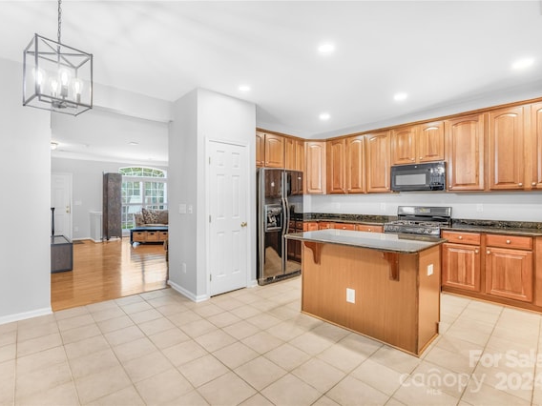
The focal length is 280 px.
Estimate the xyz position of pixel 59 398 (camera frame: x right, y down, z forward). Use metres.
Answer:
(-1.37, 1.27, 1.76)

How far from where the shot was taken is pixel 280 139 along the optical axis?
498cm

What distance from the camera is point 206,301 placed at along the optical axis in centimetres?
349

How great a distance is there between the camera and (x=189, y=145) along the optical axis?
12.0 ft

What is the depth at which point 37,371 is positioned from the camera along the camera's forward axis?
6.72 feet

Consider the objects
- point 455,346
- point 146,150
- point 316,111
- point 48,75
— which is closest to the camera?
point 455,346

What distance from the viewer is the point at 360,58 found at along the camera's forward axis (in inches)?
112

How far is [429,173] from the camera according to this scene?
421 cm

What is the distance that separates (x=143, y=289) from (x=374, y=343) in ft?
10.2

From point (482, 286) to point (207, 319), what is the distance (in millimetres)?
3367

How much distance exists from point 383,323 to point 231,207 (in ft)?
7.49

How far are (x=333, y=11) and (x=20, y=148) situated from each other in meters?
3.33

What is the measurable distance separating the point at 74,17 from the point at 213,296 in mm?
3168

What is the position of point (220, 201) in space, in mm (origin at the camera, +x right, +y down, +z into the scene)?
(-677, -20, 3736)

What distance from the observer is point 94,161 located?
8641 millimetres

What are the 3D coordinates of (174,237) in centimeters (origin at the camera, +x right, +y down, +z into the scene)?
(-142, 51, 405)

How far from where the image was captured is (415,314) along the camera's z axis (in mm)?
2320

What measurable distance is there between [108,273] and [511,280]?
5.84 meters

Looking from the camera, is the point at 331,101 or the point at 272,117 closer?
the point at 331,101

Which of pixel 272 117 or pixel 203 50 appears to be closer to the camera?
pixel 203 50

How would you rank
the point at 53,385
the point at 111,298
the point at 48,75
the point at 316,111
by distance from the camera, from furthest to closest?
1. the point at 316,111
2. the point at 111,298
3. the point at 48,75
4. the point at 53,385

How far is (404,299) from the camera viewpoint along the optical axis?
7.84 ft

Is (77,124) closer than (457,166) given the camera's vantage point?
No
